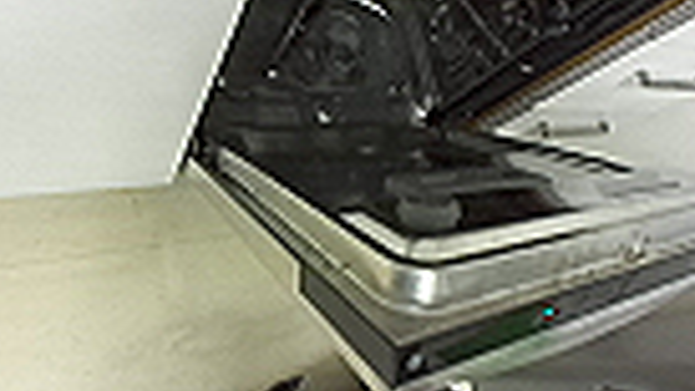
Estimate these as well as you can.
The direct distance between the dishwasher door near (504, 251) and the beige floor near (83, 302) works out to 0.812 metres.
From the viewpoint of this photo, the point at (570, 63) is 0.822 metres away.
Seen from the camera, the dishwasher door near (504, 251) lies at a depth of 0.385 metres.
